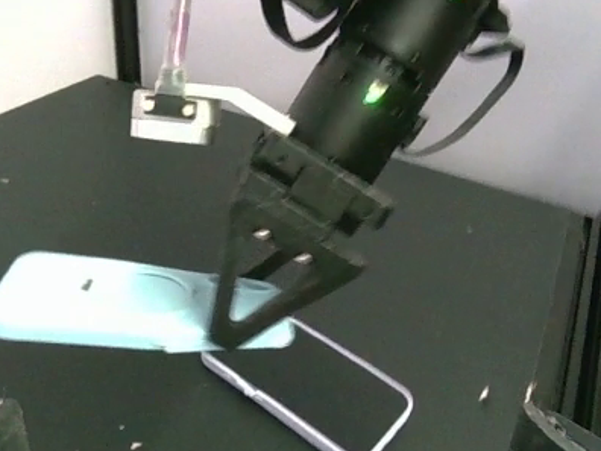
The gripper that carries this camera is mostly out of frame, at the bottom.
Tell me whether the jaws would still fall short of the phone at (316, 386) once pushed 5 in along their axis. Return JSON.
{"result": true}
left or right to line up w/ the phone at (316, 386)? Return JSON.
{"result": "right"}
